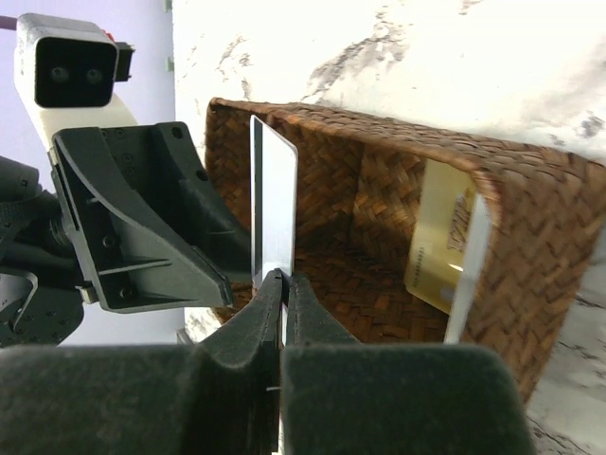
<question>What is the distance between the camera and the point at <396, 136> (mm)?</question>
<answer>163 millimetres</answer>
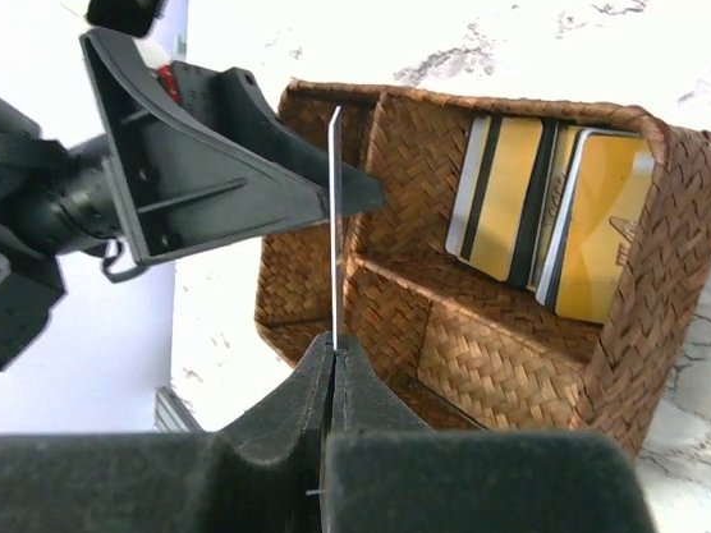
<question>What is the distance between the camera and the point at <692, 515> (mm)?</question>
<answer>224 millimetres</answer>
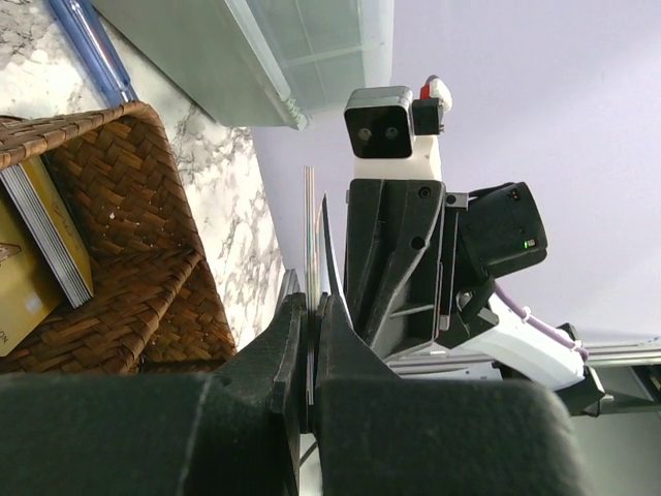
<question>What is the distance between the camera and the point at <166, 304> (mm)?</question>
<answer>207 millimetres</answer>
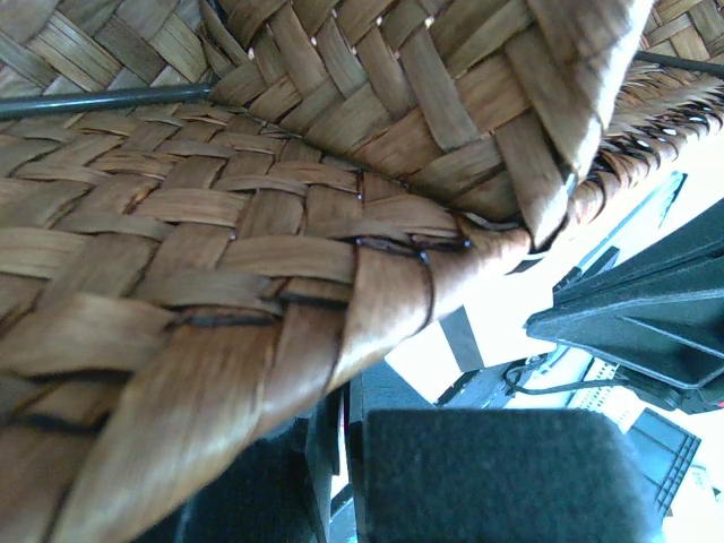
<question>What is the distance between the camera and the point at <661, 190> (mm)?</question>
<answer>558 millimetres</answer>
